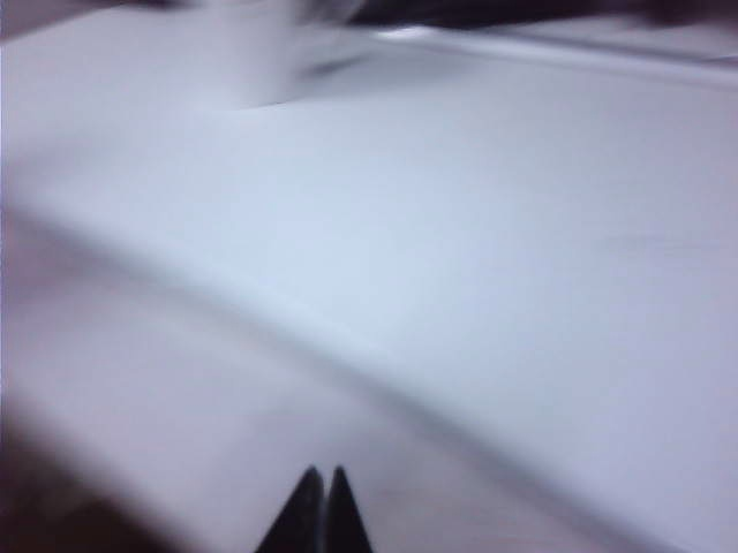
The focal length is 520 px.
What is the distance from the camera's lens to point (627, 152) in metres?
0.287

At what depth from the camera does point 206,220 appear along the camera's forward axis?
267 millimetres

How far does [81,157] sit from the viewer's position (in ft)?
1.086

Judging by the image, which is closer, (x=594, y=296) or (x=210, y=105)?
(x=594, y=296)

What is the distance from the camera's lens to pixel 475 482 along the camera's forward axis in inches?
6.22

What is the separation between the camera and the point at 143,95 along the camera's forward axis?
1.327 feet

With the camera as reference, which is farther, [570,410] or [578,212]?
[578,212]

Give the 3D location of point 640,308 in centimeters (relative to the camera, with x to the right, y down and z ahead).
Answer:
(10.1, 1.3, 20.0)

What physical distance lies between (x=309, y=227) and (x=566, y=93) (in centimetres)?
20.8

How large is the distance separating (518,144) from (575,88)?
0.295 ft

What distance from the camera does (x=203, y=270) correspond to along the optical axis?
0.237 m

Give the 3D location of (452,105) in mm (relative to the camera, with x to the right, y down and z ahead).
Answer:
(51, -113, 350)

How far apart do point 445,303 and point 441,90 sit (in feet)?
0.701

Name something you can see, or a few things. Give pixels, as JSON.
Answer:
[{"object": "cup", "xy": [248, 59]}]

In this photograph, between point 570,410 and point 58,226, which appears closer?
point 570,410

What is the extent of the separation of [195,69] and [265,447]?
1.194 ft

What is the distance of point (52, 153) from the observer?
33.8 centimetres

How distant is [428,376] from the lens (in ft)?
0.601
